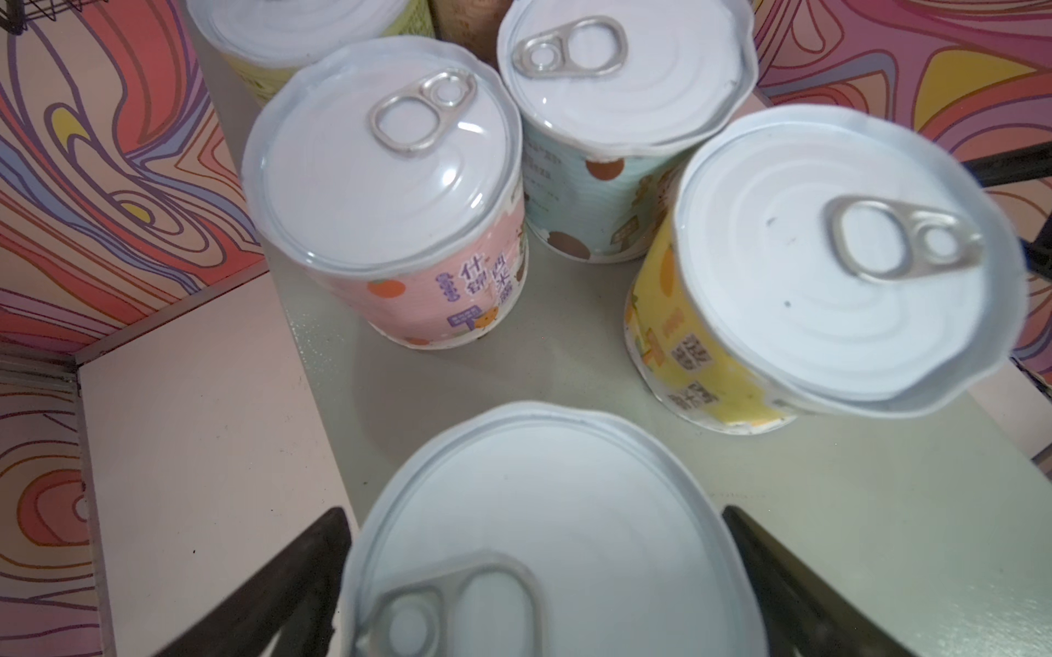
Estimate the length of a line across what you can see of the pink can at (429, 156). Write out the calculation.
Physical size ~ 7.3 cm
Edge pixels: (325, 286), (496, 74)
Size in the image = sqrt((496 - 325)**2 + (286 - 74)**2) = 272 px
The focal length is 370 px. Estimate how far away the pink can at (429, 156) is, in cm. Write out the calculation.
Distance from the camera = focal length * physical size / size in the image = 370 * 7.3 / 272 = 9.9 cm
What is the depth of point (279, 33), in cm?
11.7
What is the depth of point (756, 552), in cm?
7.8
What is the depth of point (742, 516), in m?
0.09
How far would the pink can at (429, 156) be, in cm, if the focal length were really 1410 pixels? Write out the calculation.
Distance from the camera = focal length * physical size / size in the image = 1410 * 7.3 / 272 = 37.8 cm
